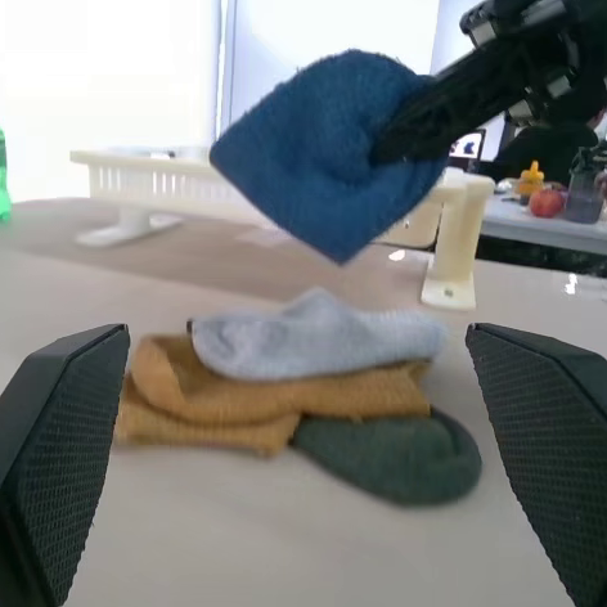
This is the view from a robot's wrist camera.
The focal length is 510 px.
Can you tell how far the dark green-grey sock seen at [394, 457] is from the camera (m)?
0.215 m
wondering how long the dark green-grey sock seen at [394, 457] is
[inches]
2.9 in
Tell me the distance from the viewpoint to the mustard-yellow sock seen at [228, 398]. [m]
0.242 m
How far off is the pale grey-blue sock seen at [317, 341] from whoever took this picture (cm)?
28.1 cm
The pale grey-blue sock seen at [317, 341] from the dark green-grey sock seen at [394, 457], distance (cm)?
8.3 cm
